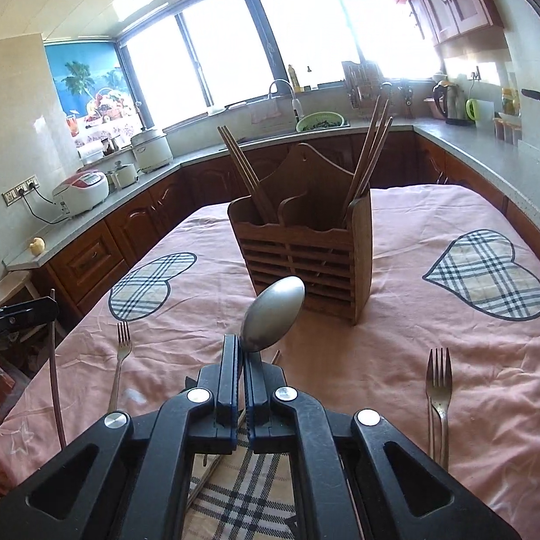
If the image were flipped left-to-right, on which side of the metal spoon at pixel (272, 316) would the fork at pixel (438, 391) be, right or left?
Answer: left
Rebuilding this photo as paper cutout layers, should the fork at pixel (438, 391) be placed behind the metal spoon at pixel (272, 316)?
Answer: yes
Reading the objects left to right like words in a sentence, does the fork at pixel (438, 391) come before or after the metal spoon at pixel (272, 316)?
Answer: after
Suppose a cable pulls the fork at pixel (438, 391) and the metal spoon at pixel (272, 316) toward the lens at the same speed. Does the metal spoon at pixel (272, 316) arrive first?
Answer: yes
